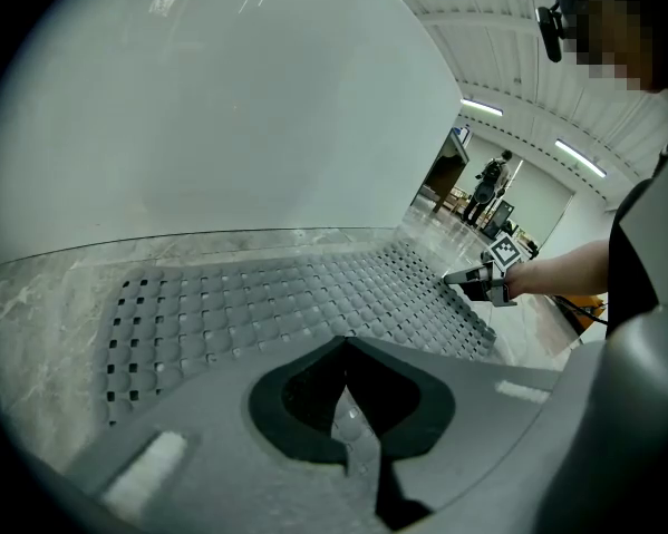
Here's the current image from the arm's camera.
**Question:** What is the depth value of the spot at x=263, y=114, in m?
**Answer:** Approx. 0.189 m

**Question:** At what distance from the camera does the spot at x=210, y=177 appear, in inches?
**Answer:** Approx. 8.4 in

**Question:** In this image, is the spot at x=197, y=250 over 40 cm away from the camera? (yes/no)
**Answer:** No

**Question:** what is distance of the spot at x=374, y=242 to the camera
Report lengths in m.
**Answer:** Approx. 0.484 m

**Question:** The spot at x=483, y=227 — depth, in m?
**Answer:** Approx. 3.552 m

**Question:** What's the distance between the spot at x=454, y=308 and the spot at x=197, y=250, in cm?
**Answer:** Approx. 55.2 cm

